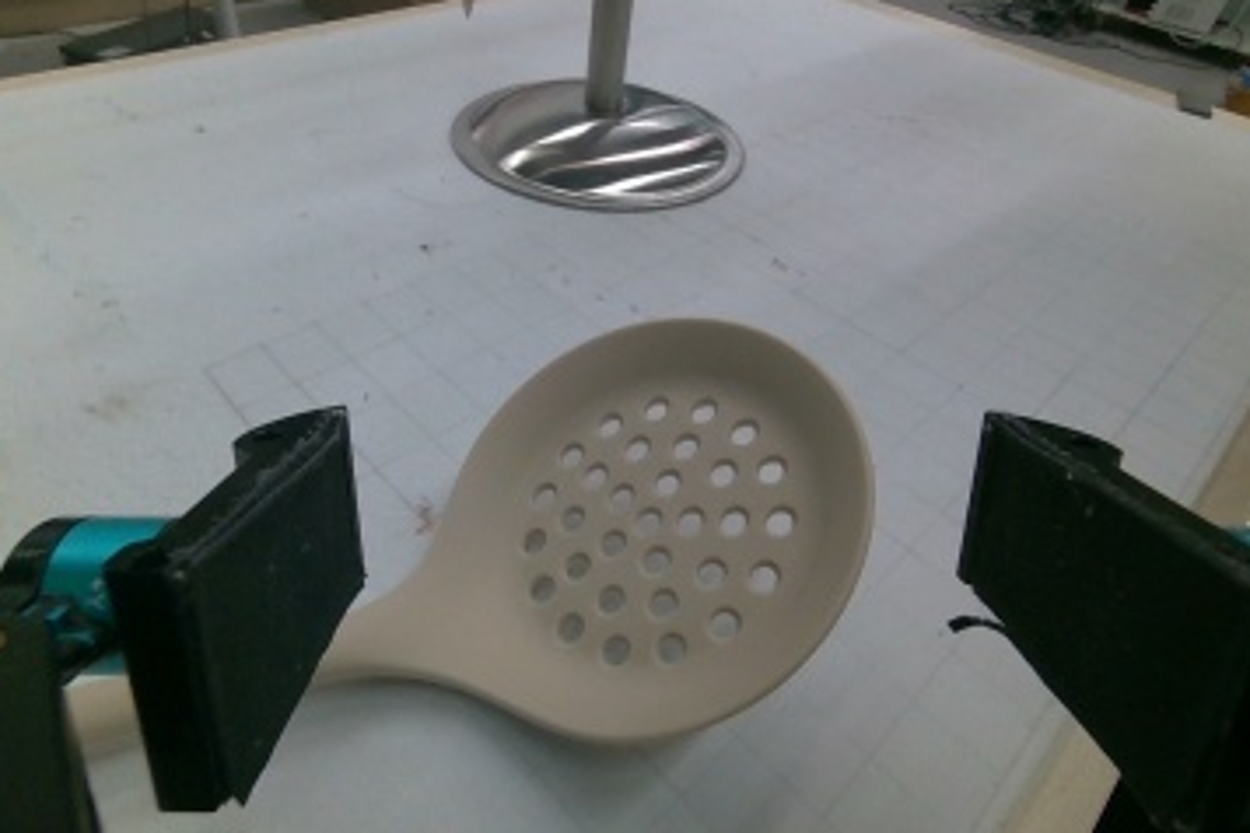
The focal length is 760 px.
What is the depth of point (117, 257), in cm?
28.8
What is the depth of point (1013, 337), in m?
0.295
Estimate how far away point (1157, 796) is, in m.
0.066
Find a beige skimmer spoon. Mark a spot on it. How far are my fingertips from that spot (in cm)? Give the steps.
Where the fingertips would meet: at (650, 462), depth: about 11.4 cm
Beige skimmer spoon: at (625, 596), depth: about 17.8 cm
Forward = object depth - fingertip depth = 17.8 - 11.4 = 6.4 cm
Right of the fingertips: about 0.0 cm
Down from the fingertips: about 3.6 cm
Total distance = sqrt(forward^2 + right^2 + down^2) = sqrt(6.4^2 + 0.0^2 + 3.6^2) = 7.3 cm
